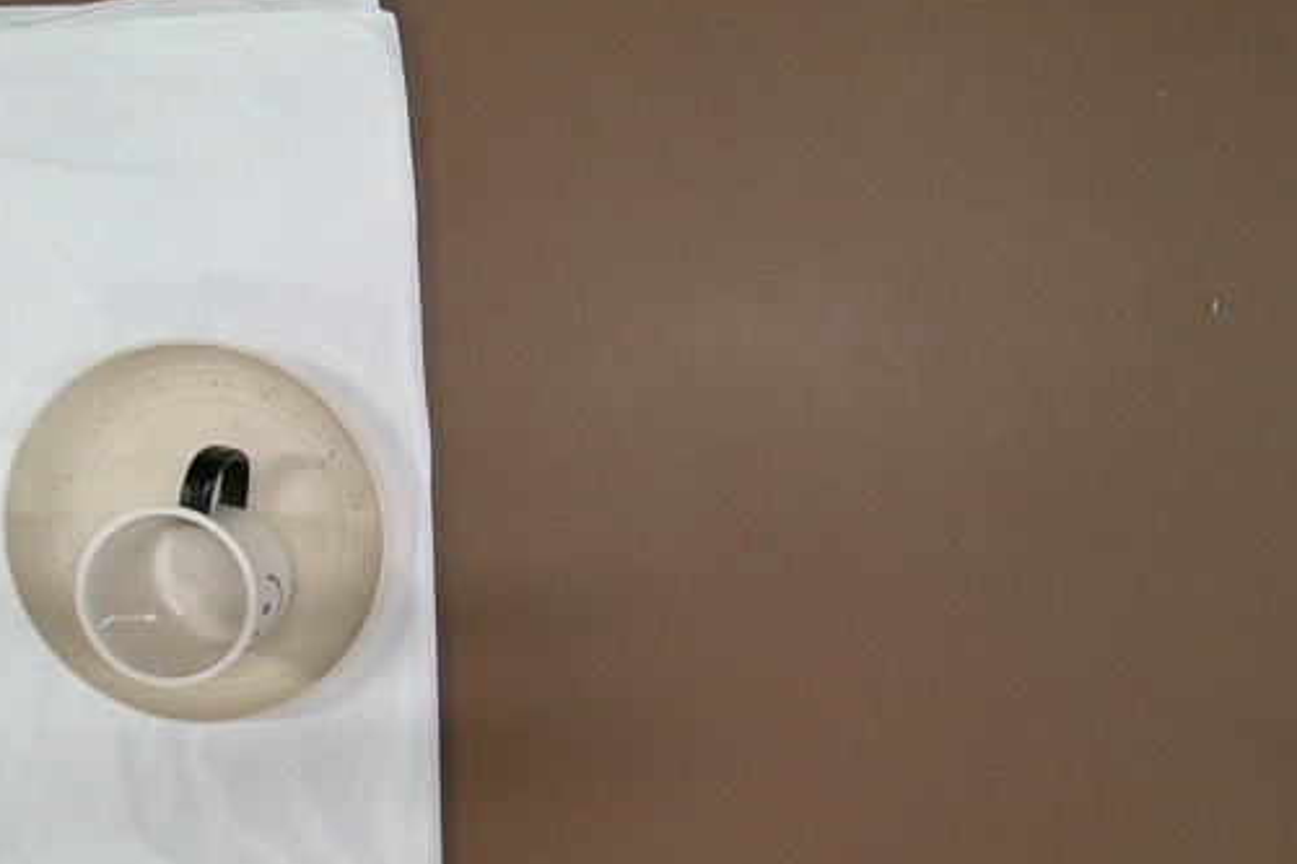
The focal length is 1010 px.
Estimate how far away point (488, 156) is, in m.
0.59
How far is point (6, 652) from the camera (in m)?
0.62
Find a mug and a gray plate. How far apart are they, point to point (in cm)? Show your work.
Mug: at (175, 603), depth ≈ 61.2 cm
Gray plate: at (315, 457), depth ≈ 60.1 cm
Difference in the image plane ≈ 12.5 cm
Depth difference = 61.2 - 60.1 = 1.1 cm
Total distance = √(difference in the image plane² + depth difference²) = √(12.5² + 1.1²) = 12.5 cm
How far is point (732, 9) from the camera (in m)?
0.58
